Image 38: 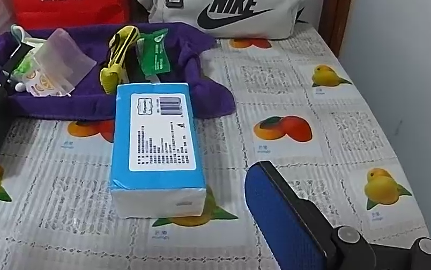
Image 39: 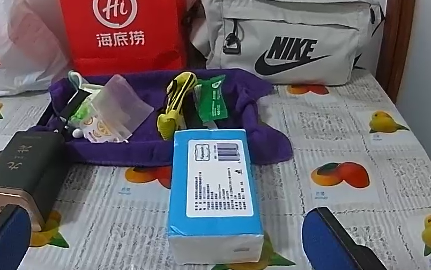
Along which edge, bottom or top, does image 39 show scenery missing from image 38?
top
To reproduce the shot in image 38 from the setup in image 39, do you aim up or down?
down
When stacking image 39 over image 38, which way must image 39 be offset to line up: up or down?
up
